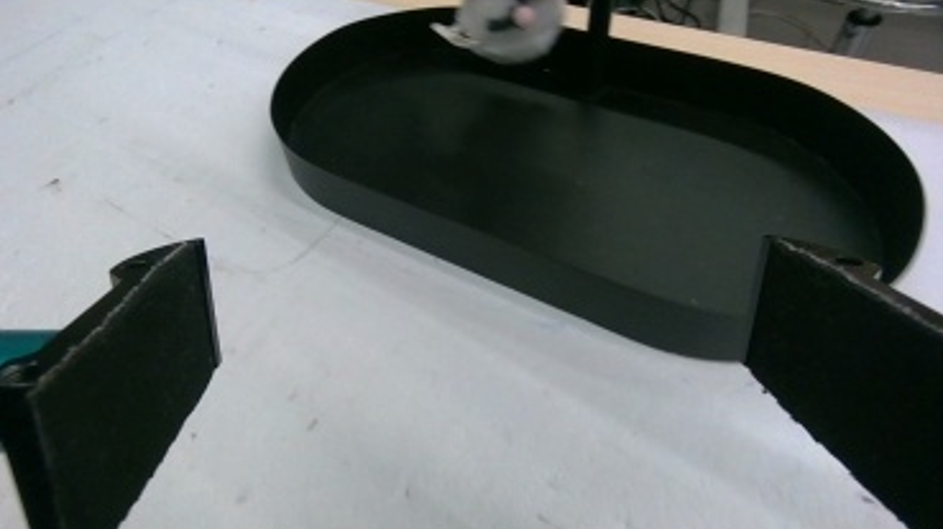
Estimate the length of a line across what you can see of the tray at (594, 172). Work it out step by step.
Real span ~ 28.7 cm
Edge pixels: (271, 99), (910, 259)
Span in pixels = sqrt((910 - 271)**2 + (259 - 99)**2) = 659 px
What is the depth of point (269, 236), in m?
0.267
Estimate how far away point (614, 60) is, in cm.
30.2
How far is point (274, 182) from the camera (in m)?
0.291
